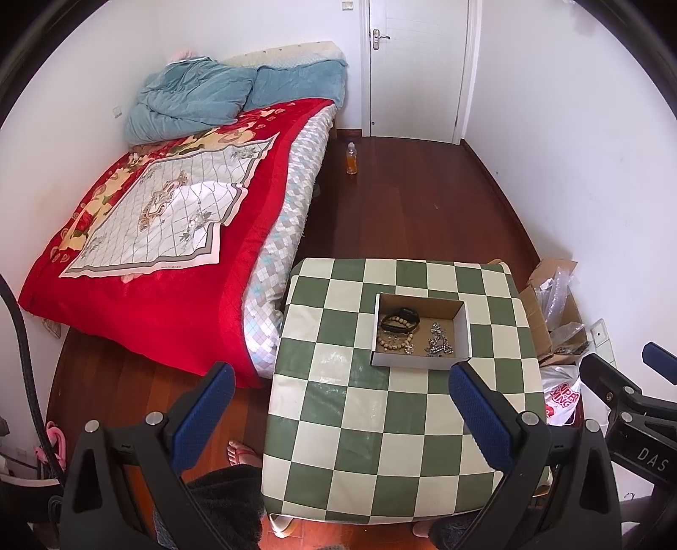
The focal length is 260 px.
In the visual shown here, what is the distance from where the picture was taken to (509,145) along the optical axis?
122.3 cm

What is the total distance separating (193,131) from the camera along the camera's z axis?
126.5 centimetres

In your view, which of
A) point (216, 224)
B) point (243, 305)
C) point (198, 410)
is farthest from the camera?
point (216, 224)

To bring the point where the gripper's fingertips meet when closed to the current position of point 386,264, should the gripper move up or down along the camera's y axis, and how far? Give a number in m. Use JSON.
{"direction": "up", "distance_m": 0.088}

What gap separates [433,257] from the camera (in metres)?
1.198

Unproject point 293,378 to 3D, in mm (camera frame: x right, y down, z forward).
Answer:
(-89, 171, 458)

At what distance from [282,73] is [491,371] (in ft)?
7.079

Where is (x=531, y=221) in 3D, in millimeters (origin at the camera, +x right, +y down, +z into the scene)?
(1062, -366, 1121)

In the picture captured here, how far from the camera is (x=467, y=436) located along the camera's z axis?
1.219 ft

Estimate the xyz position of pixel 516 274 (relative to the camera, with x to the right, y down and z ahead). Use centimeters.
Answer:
(91.3, -6.3, 112.3)

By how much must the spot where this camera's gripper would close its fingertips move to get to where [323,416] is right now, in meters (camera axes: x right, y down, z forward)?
(-0.030, 0.192, 0.284)

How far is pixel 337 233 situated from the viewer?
130.1 cm

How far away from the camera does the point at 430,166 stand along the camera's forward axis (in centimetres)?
171.3

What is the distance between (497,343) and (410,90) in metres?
2.105

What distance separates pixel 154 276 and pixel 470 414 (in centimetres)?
69.6

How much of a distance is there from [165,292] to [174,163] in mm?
918

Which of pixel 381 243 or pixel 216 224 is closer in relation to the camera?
pixel 216 224

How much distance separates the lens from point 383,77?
1559 mm

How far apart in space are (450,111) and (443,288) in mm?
2055

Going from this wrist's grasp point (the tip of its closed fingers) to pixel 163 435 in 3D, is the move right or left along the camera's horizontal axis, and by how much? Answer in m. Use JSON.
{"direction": "left", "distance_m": 0.057}

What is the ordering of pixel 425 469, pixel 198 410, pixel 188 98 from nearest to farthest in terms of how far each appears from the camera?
pixel 198 410
pixel 425 469
pixel 188 98

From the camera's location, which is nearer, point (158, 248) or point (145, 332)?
point (145, 332)

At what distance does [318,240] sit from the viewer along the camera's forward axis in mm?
1277

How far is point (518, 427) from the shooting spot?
6.1cm

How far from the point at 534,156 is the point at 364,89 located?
56.33 inches

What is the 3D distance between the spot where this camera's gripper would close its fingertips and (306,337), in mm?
388

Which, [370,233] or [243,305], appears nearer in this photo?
[243,305]
